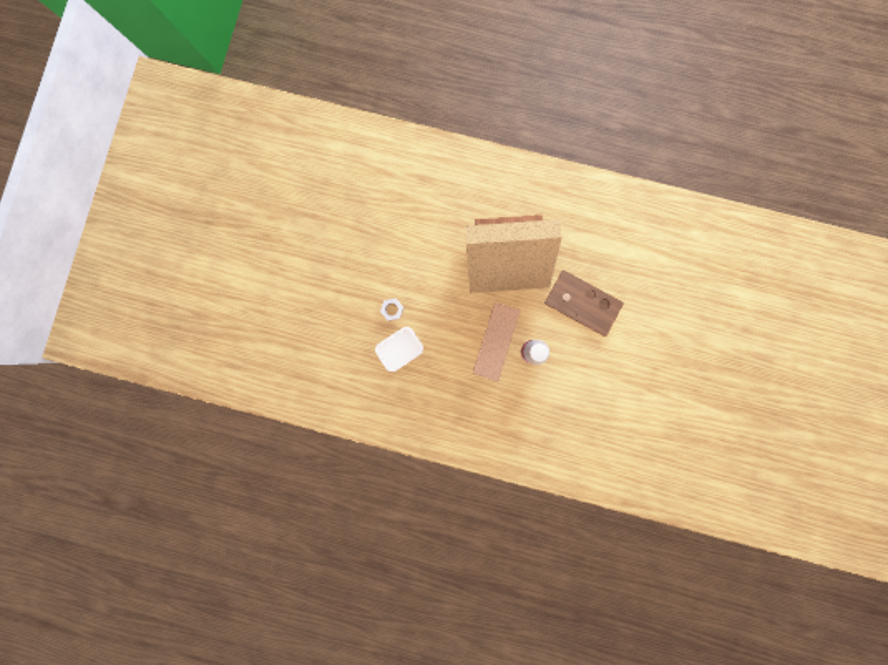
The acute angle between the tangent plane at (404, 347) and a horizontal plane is 1 degree.
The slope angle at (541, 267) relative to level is 73 degrees.
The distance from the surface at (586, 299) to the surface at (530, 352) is 0.188 metres.
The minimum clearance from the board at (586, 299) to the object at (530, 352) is 0.069 metres.
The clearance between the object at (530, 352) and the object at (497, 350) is 0.026 metres.
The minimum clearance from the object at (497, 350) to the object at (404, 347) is 0.102 metres.
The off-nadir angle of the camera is 3 degrees.
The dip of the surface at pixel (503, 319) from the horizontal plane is 0 degrees.
